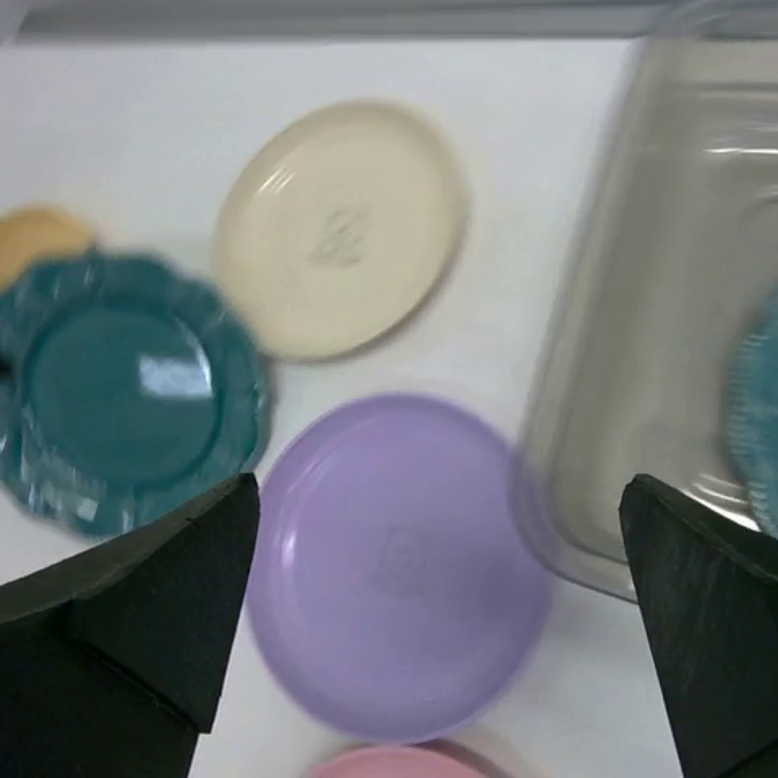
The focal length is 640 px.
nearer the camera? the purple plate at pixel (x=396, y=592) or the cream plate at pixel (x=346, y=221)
the purple plate
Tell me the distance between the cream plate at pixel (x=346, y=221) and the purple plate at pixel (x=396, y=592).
26.3 cm
